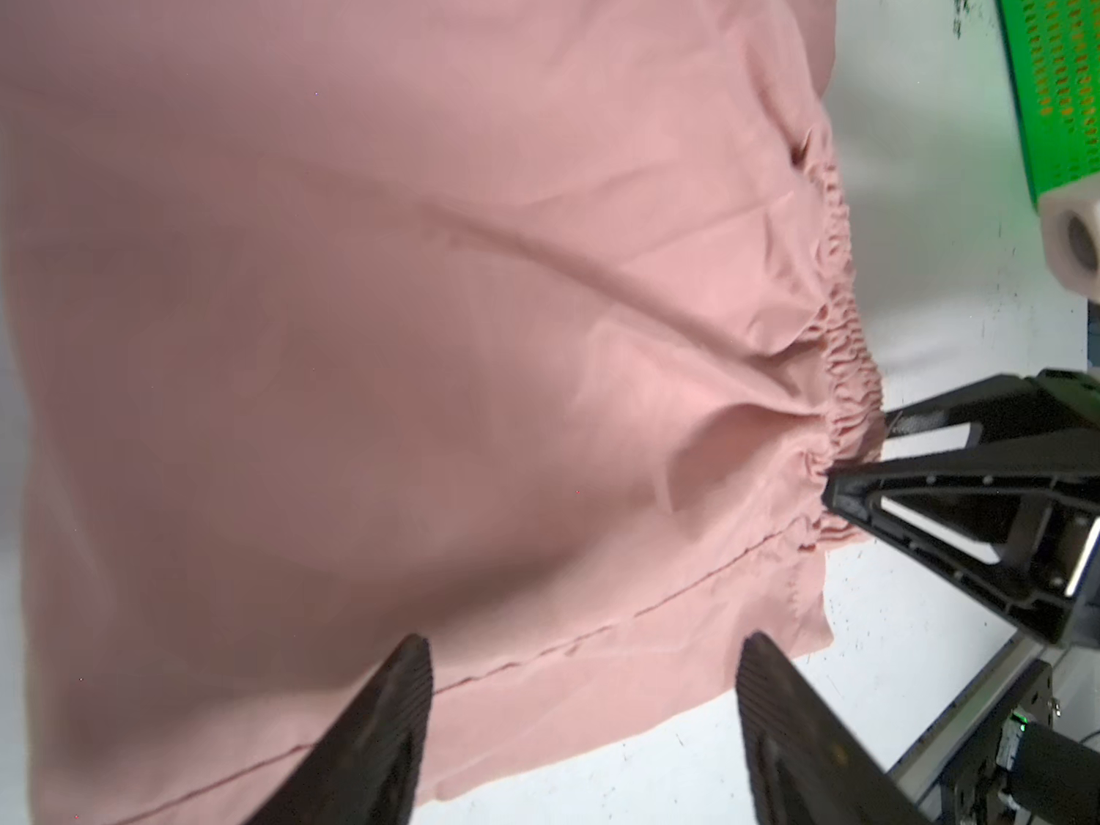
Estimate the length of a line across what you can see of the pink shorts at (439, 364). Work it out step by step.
Actual span ≈ 25.0 cm
Endpoints: (27, 392), (861, 336)
Apparent span = √((861 − 27)² + (392 − 336)²) = 836 px
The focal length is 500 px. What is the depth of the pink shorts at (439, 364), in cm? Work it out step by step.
Depth = focal length × actual span / apparent span = 500 × 25.0 / 836 = 15.0 cm
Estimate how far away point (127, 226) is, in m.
0.120
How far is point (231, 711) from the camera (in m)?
0.134
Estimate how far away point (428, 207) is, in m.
0.147
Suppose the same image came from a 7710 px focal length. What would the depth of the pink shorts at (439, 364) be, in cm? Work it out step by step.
Depth = focal length × actual span / apparent span = 7710 × 25.0 / 836 = 230.6 cm
